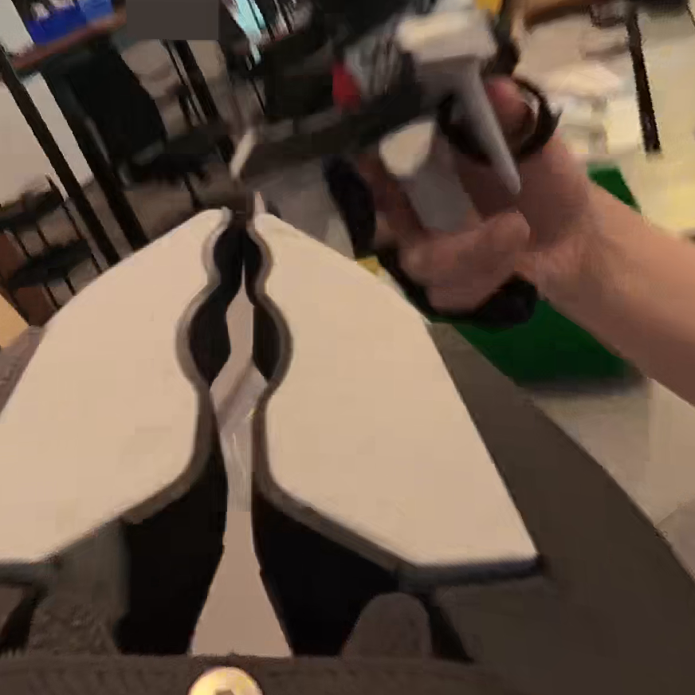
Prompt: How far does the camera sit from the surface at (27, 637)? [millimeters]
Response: 59 millimeters

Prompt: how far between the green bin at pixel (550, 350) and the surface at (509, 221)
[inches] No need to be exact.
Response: 12 inches

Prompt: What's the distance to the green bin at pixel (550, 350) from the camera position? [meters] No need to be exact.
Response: 0.57 meters

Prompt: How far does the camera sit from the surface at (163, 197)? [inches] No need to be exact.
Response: 175 inches

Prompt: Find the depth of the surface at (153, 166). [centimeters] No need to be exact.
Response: 289 centimeters

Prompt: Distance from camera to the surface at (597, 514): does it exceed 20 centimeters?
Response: no

